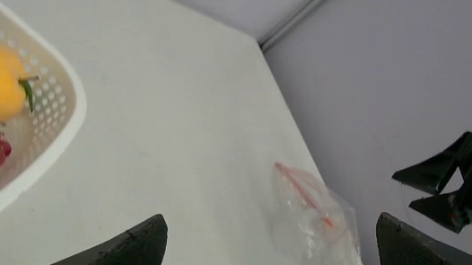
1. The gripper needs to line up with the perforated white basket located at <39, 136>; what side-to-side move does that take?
Left: 23.4 cm.
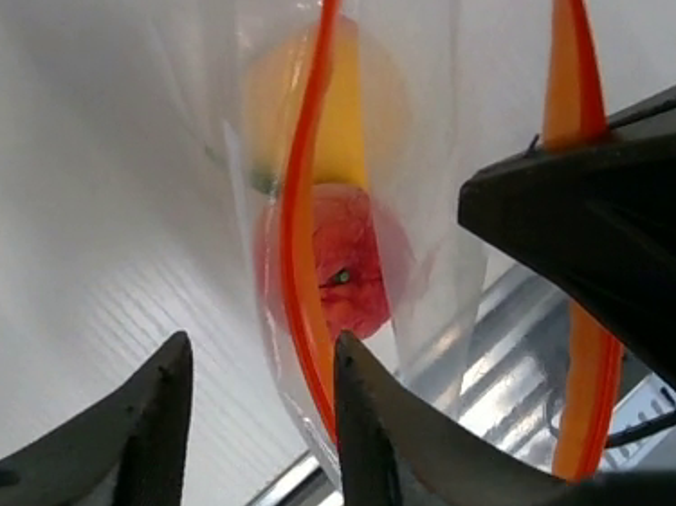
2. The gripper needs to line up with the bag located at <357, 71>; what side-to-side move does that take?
Right: 5.2 cm.
